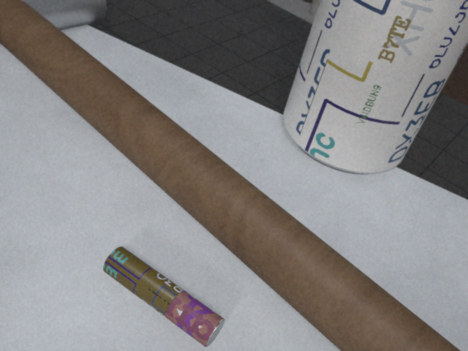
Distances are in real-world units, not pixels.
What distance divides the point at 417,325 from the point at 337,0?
0.129 meters

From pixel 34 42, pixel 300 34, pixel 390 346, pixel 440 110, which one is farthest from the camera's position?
pixel 300 34

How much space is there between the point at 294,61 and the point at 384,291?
197 mm

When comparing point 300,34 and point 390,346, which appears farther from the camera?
point 300,34

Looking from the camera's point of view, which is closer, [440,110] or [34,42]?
[34,42]

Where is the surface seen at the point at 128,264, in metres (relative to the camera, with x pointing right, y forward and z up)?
(-0.035, 0.167, -0.030)

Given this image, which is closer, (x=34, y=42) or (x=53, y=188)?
(x=53, y=188)

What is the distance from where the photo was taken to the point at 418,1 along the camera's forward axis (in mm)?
185

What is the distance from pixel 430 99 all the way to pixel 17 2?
0.204 m

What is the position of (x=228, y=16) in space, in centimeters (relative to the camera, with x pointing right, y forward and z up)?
(-0.4, 35.6, 11.3)

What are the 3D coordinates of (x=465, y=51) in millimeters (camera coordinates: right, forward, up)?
(1324, 2875, 709)

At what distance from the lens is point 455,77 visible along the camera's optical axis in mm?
2591

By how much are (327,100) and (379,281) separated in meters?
0.081

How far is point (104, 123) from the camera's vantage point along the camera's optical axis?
8.28 inches

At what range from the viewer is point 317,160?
24.3 cm

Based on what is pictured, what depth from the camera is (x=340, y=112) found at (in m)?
0.223

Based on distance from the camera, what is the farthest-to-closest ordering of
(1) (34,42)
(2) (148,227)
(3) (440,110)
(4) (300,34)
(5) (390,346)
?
(4) (300,34)
(3) (440,110)
(1) (34,42)
(2) (148,227)
(5) (390,346)

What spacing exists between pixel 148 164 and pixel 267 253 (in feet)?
0.200

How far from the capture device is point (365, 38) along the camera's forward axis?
200 mm

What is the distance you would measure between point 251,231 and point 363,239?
0.063m

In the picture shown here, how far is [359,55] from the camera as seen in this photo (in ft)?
0.673

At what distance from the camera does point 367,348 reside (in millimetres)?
153

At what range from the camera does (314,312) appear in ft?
0.534
